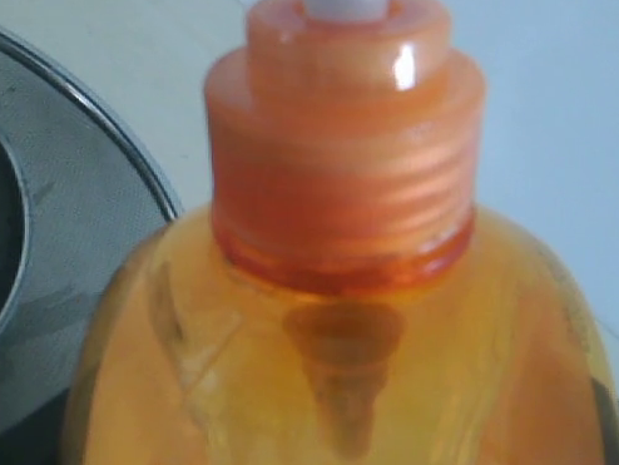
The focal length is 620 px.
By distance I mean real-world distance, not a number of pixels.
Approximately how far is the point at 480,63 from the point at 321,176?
11.8 centimetres

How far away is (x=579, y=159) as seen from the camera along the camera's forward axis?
1.197 ft

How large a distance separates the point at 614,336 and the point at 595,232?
9.3 centimetres

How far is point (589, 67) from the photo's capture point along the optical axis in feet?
1.074

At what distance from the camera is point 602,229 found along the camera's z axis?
38.8 cm

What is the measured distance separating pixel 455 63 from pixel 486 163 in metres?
0.071

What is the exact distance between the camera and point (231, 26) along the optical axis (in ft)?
1.269

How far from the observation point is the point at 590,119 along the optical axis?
346 millimetres

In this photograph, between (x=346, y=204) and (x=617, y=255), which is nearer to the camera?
(x=346, y=204)

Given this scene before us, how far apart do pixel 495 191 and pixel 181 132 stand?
0.685 feet

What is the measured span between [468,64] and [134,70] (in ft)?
0.615

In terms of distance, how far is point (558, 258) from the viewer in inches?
16.41

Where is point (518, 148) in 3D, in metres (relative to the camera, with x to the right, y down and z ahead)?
(0.130, -0.052, 0.379)

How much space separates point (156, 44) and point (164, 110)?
0.155ft

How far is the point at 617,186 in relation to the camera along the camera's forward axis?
0.364 meters

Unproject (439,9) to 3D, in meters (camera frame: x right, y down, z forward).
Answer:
(0.073, -0.126, 0.344)

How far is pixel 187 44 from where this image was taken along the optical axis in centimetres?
36.0

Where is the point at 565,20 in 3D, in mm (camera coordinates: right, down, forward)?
(135, -112, 318)

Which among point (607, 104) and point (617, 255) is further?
point (617, 255)

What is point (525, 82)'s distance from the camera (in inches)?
13.75
